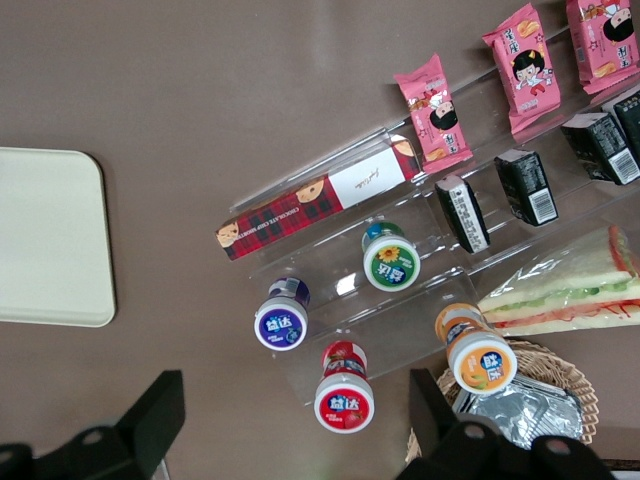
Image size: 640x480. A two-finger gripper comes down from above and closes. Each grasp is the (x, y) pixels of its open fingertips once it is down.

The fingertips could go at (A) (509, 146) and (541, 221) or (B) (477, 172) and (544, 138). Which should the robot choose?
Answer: B

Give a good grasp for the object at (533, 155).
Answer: [[491, 193], [552, 177]]

